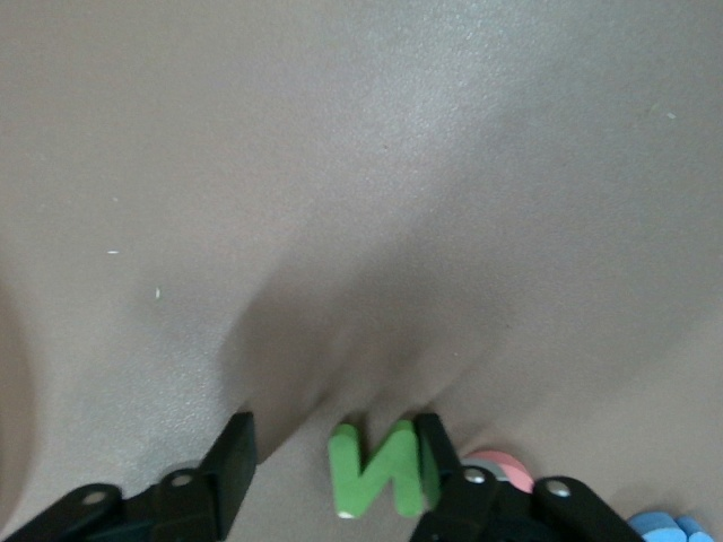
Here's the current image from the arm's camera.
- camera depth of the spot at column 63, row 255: 148 mm
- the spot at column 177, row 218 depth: 146 mm
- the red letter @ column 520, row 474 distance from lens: 146 mm
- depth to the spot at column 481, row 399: 150 mm
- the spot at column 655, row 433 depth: 150 mm
